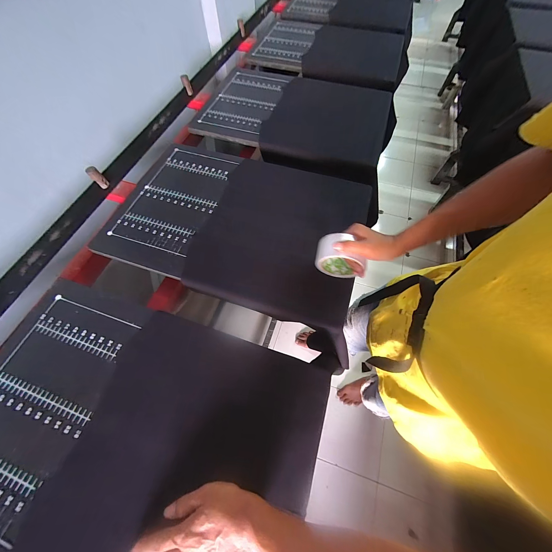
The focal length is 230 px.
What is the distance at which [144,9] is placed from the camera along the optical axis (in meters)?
0.777

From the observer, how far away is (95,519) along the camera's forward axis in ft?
1.056

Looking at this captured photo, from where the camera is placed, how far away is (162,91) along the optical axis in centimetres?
107.0

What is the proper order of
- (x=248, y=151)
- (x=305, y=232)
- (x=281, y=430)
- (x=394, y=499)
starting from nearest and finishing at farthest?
(x=281, y=430)
(x=305, y=232)
(x=248, y=151)
(x=394, y=499)

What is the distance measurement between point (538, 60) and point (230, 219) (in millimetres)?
1375

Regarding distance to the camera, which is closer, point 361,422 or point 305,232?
point 305,232

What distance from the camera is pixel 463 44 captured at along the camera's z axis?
152.6cm

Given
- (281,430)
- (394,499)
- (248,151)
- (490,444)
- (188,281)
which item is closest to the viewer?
(490,444)

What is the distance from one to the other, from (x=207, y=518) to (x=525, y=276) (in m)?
0.445

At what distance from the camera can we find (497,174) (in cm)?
33.9

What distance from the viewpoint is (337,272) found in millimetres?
491

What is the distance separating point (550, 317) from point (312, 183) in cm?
50.2

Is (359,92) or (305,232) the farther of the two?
(359,92)

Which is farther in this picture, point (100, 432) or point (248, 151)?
point (248, 151)

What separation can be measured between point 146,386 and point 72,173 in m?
1.332

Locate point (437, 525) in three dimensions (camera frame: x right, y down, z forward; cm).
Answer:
(62.4, 96.5, 89.7)

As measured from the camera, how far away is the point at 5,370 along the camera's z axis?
41.5 cm

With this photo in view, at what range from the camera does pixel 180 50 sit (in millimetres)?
924

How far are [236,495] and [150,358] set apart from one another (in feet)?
0.817

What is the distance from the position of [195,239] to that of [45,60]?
0.998 m

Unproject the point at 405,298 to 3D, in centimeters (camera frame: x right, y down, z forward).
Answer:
(23.1, 4.0, 41.2)

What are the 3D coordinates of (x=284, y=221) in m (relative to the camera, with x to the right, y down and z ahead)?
(0.020, -0.134, 0.574)

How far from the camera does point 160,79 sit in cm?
102.0
